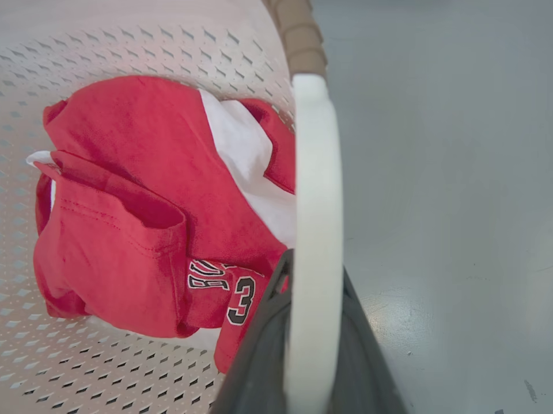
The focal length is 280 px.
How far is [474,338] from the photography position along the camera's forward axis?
362 mm

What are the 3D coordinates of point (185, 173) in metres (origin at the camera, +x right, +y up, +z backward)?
(-0.052, 0.019, -0.167)

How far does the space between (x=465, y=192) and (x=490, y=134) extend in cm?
8.6

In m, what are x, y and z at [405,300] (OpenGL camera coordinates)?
(0.188, -0.137, -0.389)

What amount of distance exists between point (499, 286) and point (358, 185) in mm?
240

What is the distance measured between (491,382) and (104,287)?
0.48m

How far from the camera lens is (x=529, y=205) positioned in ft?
1.12

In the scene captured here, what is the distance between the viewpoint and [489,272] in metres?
0.36

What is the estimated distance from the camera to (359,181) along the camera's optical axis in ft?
1.34

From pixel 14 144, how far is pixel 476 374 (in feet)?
1.86

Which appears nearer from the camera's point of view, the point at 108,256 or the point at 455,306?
the point at 108,256

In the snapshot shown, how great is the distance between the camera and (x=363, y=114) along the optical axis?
40.7 centimetres

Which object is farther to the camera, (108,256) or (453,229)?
(453,229)

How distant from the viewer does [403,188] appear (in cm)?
39.2

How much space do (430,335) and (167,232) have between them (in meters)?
0.40

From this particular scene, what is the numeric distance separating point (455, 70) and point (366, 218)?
0.25 meters

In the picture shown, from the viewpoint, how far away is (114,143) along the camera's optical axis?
0.579ft

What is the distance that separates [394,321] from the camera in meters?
0.40

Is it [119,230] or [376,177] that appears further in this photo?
[376,177]

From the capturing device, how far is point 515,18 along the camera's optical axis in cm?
34.1

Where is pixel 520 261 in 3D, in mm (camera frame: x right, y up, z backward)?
(332, -75, -344)
